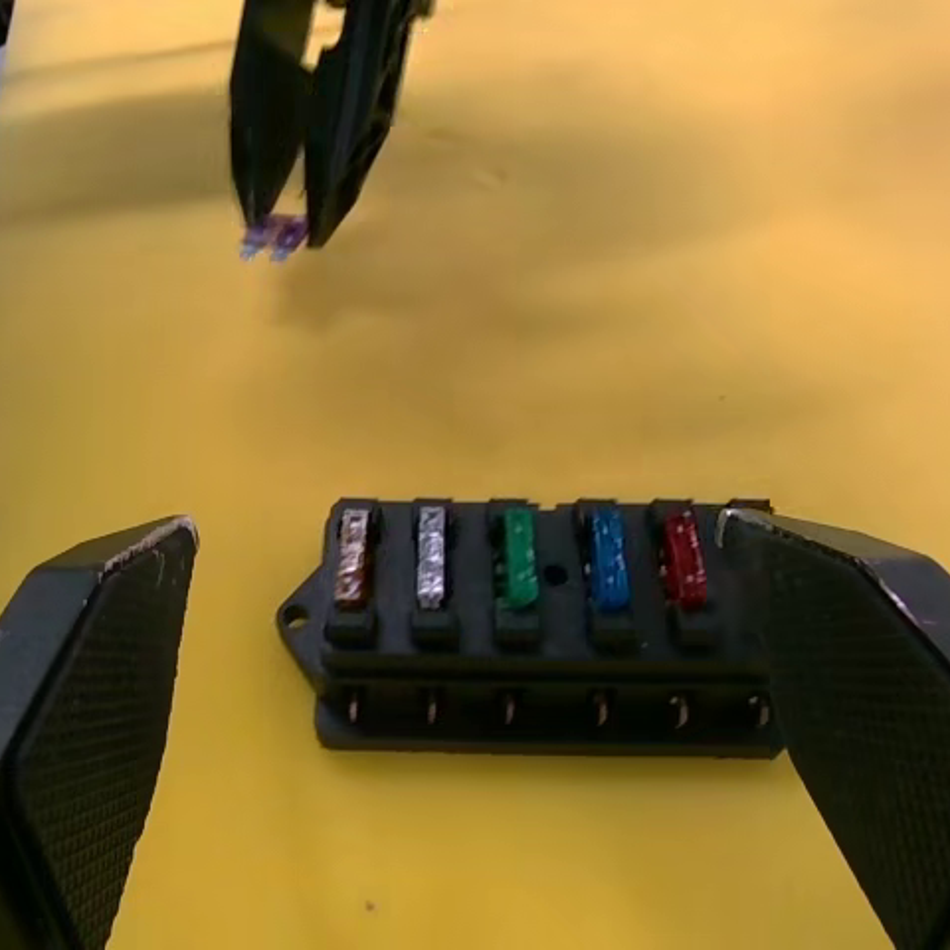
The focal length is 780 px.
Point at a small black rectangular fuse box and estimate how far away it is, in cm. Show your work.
Location: (576, 628)
Edge pixels: (529, 752), (532, 505)
Apparent size = sqrt((532 - 529)^2 + (752 - 505)^2) = 247 px
Physical size: about 4.9 cm
Distance from the camera = focal length * physical size / apparent size = 780 * 4.9 / 247 = 15.5 cm
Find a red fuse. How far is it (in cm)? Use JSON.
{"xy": [681, 549], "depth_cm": 14.4}
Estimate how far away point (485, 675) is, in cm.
14.3
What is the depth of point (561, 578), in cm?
15.1
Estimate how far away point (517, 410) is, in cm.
21.6
